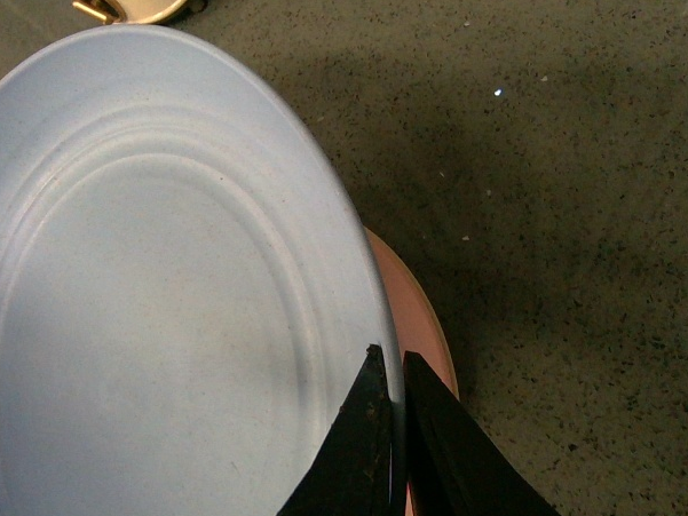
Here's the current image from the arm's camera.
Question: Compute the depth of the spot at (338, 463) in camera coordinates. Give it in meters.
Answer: Roughly 0.067 meters from the viewpoint.

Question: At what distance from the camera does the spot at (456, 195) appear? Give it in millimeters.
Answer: It's 228 millimeters away.

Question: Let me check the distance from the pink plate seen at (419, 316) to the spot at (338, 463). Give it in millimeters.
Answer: My estimate is 125 millimeters.

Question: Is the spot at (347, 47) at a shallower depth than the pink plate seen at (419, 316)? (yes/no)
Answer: No

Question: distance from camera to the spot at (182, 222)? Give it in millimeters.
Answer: Around 147 millimeters.

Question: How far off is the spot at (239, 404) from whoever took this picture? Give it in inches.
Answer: Close to 5.1 inches.

